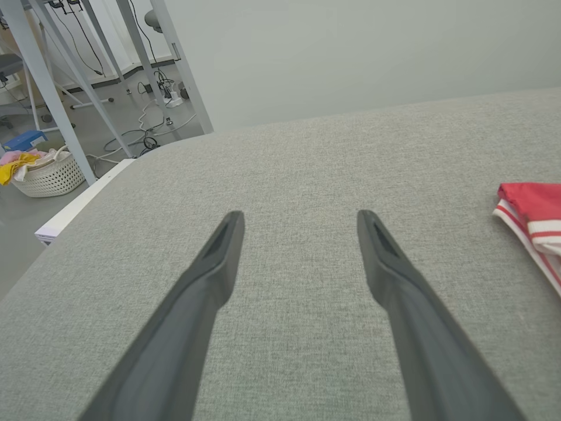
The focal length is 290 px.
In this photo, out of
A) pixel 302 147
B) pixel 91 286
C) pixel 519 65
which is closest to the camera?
pixel 91 286

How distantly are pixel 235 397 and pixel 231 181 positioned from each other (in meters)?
0.20

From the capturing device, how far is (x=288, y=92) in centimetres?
62.6

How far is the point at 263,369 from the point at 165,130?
1.61 metres

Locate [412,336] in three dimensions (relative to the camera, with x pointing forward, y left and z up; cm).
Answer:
(6.5, -3.0, -2.9)

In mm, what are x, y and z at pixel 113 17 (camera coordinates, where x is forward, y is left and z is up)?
(2272, 1384, 1599)

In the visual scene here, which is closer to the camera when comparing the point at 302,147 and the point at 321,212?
the point at 321,212

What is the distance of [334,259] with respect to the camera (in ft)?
0.67

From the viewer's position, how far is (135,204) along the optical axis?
332 millimetres

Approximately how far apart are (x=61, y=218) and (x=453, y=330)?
903 millimetres

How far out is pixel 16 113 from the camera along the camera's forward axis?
2140 mm

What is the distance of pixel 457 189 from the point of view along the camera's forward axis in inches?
8.77

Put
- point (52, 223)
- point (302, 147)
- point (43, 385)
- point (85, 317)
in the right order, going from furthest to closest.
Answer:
point (52, 223)
point (302, 147)
point (85, 317)
point (43, 385)

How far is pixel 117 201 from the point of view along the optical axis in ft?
1.15

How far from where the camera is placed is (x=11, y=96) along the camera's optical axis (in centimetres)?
225.9

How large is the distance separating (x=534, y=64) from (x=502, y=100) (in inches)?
12.42

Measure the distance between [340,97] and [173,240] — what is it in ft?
1.65

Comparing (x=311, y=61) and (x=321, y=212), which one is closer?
(x=321, y=212)

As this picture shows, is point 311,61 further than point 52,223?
No

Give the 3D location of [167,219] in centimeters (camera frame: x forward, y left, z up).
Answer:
(28.8, 11.3, -0.9)

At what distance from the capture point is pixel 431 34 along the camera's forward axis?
0.50 meters

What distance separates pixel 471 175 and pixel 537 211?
69 millimetres

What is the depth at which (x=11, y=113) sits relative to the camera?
213.9 centimetres
